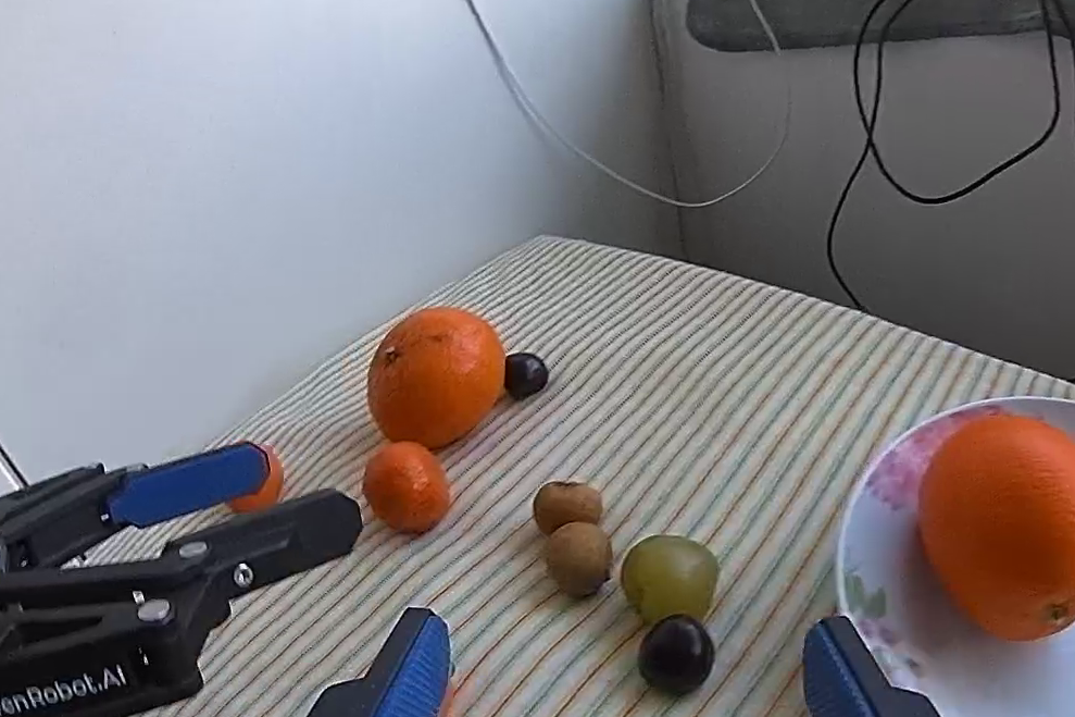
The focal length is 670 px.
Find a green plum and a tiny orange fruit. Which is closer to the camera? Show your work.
Green plum: at (665, 573), depth: about 21.7 cm
Tiny orange fruit: at (405, 485), depth: about 26.5 cm
Depths: 21.7 < 26.5
Answer: green plum
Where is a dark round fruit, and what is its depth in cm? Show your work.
Location: (677, 652)
Endpoints: (660, 689), (695, 619)
Span in pixels = sqrt((695 - 660)^2 + (689 - 619)^2) = 78 px
Actual span: about 2.5 cm
Depth = focal length * actual span / span in pixels = 670 * 2.5 / 78 = 21.5 cm
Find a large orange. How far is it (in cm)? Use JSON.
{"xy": [1015, 509], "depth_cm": 16.4}
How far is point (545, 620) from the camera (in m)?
0.235
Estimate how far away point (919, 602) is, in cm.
19.8
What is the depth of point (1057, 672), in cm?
17.9
